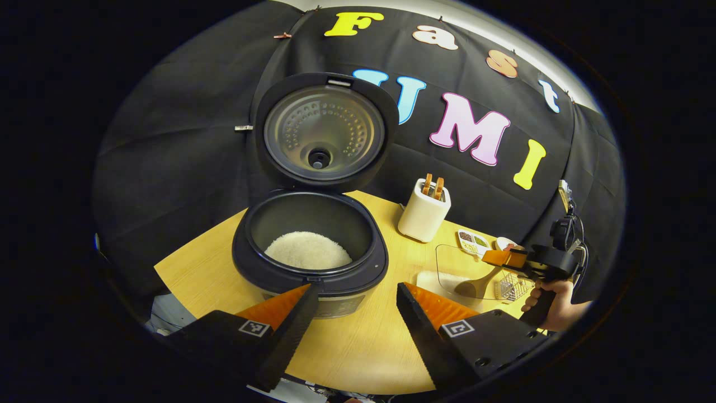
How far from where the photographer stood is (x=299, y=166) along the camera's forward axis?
0.322 metres

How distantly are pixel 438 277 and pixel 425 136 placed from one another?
639 mm

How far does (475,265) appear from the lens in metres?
0.461

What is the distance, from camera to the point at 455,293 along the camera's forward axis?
334 mm

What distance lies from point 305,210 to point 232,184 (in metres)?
0.725

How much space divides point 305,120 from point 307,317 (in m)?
0.292

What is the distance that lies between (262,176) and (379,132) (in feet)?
2.720

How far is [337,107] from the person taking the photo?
23.6 centimetres

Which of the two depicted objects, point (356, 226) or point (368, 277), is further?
point (356, 226)

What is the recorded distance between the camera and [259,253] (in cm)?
18.2

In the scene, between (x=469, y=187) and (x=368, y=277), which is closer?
(x=368, y=277)

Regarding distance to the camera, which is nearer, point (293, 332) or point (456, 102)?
point (293, 332)

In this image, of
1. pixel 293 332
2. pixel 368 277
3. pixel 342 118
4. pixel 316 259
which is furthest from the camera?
pixel 316 259

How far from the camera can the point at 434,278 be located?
1.278ft

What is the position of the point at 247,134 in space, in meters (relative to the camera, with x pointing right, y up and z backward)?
(-0.591, 0.431, -0.752)

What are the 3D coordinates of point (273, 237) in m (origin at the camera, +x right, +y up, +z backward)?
(-0.166, -0.072, -0.319)

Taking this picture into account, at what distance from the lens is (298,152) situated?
0.985 feet

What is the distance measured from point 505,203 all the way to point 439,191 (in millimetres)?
554

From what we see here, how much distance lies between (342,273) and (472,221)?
848 mm

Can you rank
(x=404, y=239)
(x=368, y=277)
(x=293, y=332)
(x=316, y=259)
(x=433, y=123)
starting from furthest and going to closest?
(x=433, y=123) > (x=404, y=239) > (x=316, y=259) > (x=368, y=277) > (x=293, y=332)

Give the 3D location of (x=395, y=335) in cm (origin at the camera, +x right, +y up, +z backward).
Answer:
(6.8, -26.6, -23.5)

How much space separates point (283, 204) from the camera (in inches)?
12.61

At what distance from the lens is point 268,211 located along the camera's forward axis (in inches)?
11.42
